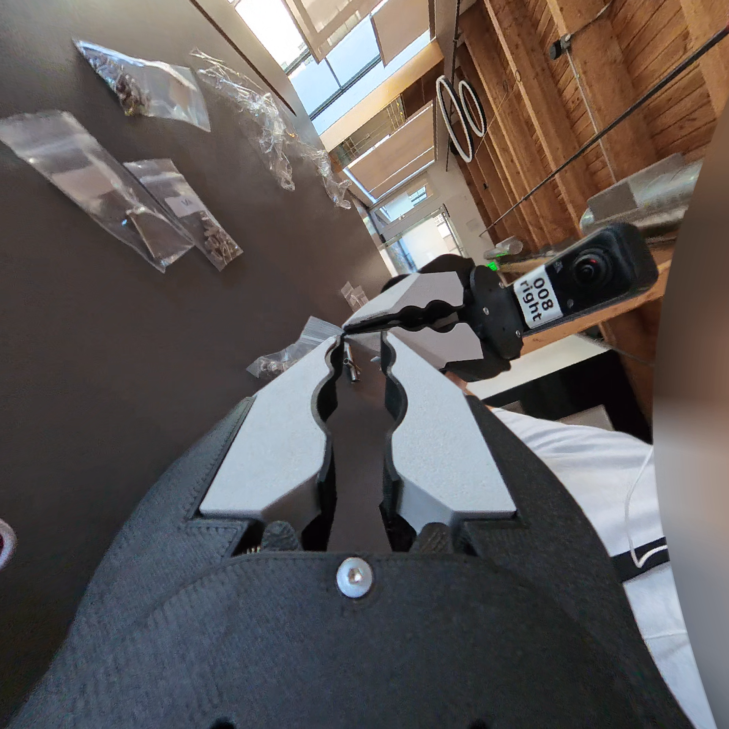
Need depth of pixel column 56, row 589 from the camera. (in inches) Roughly 2.9 inches from the viewpoint.
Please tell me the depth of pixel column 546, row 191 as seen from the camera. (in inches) It's roughly 192.7 inches from the lens.
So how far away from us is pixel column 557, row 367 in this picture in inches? The depth is 183.1 inches.
